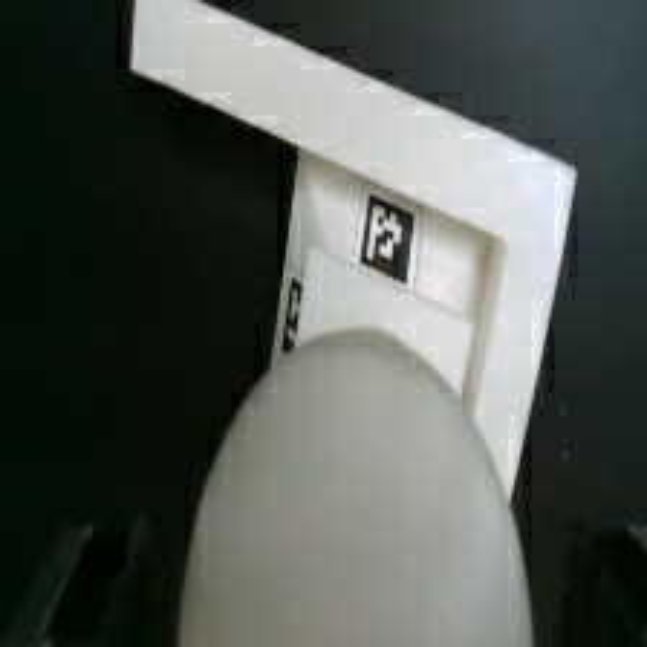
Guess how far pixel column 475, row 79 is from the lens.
8 inches
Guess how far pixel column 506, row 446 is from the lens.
7 inches
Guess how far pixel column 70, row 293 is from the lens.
9 inches
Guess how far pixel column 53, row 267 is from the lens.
9 inches
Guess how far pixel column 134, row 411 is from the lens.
9 inches
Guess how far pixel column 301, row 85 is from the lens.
7 inches
